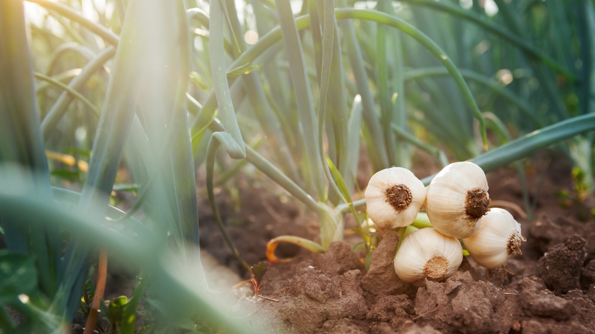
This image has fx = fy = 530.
(1) Which sits closer to the camera, the curved green stalk near (428, 46) or the garlic bulb root near (458, 199), in this frame? Tell me briefly.
Solution: The garlic bulb root, it seems.
(2) Whats the length of the soil clod near (563, 265)
Tell me briefly.
Solution: Best guess, 0.04 m.
(3) Is the garlic bulb root near (458, 199)'s width bigger than 0.03 m?
Solution: Yes
(4) So how far away from us is the soil clod near (563, 265) in this picture? Tell me briefly.
Solution: Looks like 0.37 m.
